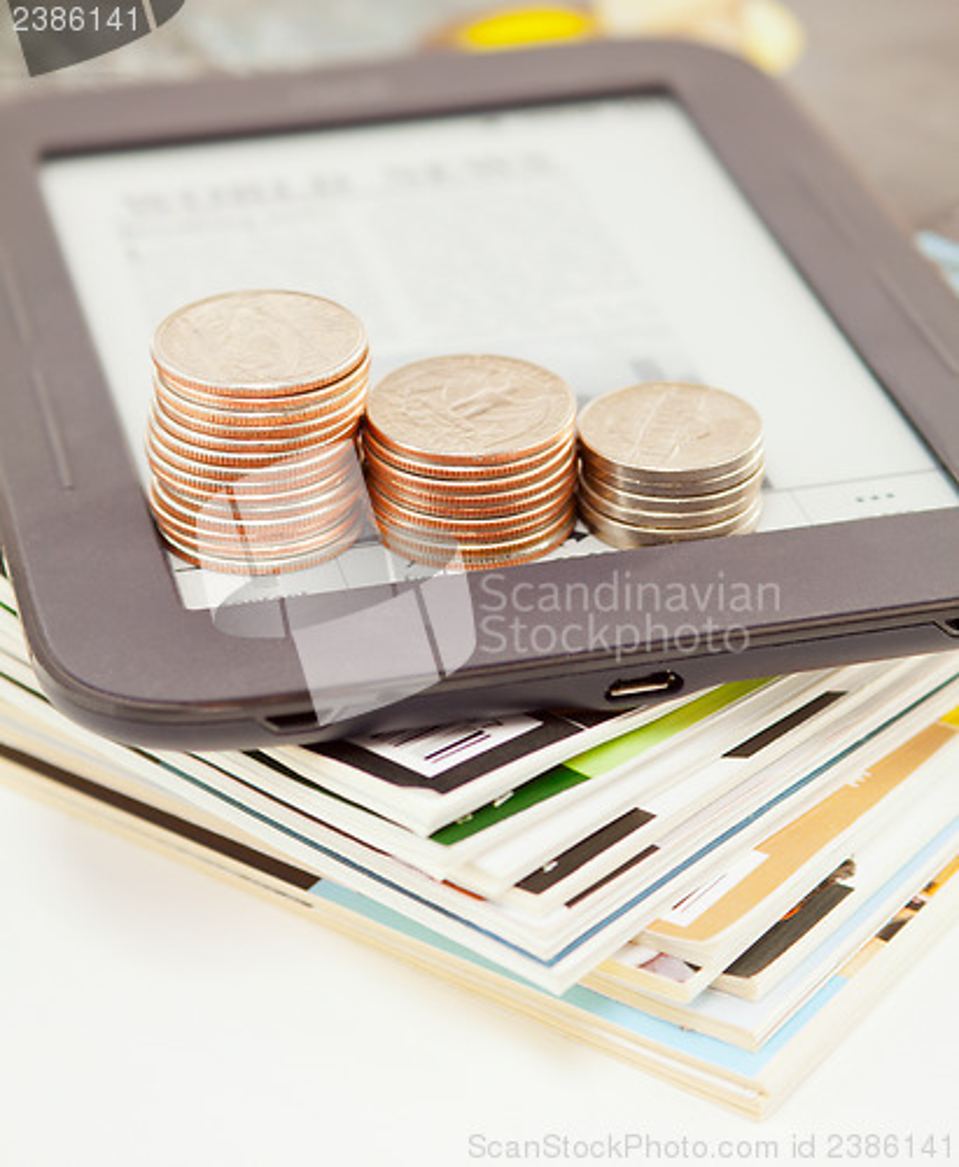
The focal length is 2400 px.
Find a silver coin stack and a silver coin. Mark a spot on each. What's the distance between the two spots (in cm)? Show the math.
Silver coin stack: at (670, 465), depth: about 27.1 cm
Silver coin: at (670, 484), depth: about 27.0 cm
Gap in the image plane: about 0.2 cm
Depth gap = 27.1 - 27.0 = 0.1 cm
Straight-line distance = sqrt(gap in the image plane^2 + depth gap^2) = sqrt(0.2^2 + 0.1^2) = 0.2 cm
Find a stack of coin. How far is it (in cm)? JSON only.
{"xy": [257, 430], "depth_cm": 26.7}
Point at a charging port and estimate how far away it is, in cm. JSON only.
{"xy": [645, 687], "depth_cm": 26.3}
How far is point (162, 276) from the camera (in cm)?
31.9
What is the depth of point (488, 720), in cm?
26.2
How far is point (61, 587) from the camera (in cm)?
26.5
